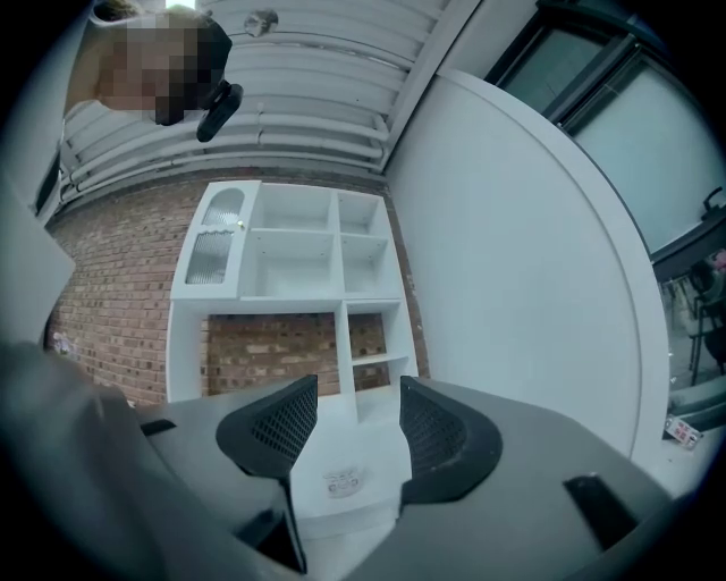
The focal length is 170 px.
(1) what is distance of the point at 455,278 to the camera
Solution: 80 centimetres
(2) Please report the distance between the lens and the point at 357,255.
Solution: 97 centimetres
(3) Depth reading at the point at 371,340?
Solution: 97 centimetres
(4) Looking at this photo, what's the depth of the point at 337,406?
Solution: 72 centimetres
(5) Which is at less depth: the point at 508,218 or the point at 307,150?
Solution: the point at 508,218
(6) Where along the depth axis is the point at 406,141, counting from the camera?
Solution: 111 centimetres
